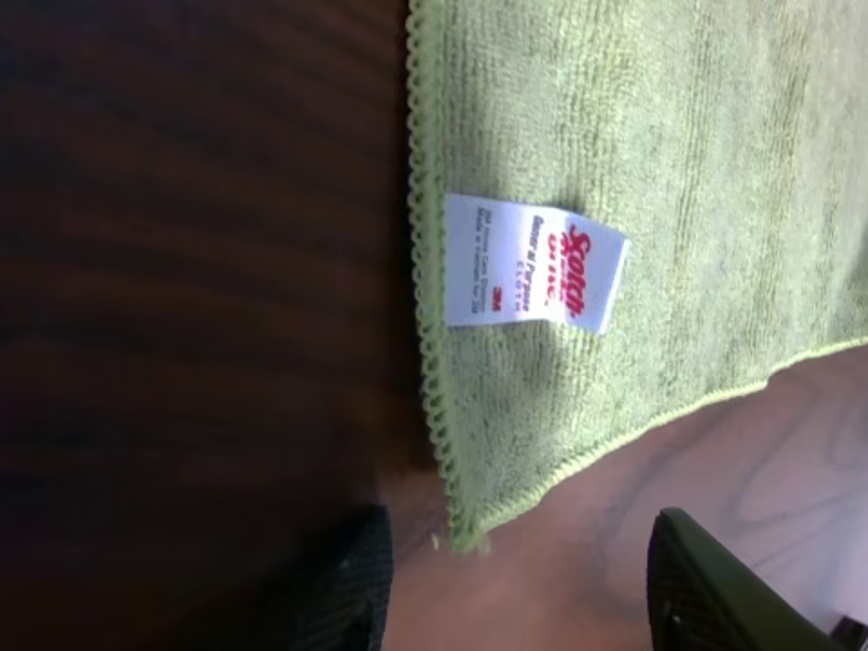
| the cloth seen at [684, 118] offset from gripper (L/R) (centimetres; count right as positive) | 4.2 |
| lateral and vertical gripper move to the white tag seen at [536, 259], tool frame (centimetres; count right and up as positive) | [0.5, 3.6] |
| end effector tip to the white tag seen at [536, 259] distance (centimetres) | 4.8 |
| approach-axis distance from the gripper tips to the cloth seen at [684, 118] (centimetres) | 8.0 |
